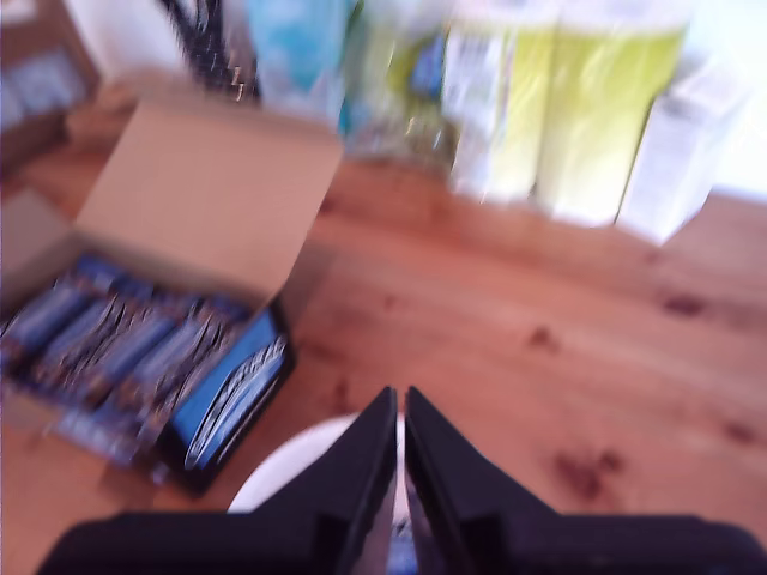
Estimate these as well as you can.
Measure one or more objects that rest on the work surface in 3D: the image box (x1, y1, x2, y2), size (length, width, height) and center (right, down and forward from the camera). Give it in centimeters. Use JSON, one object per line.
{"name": "light blue package", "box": [171, 310, 286, 468], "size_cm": [11.1, 1.0, 8.5], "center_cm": [-10.8, 8.5, 41.2]}

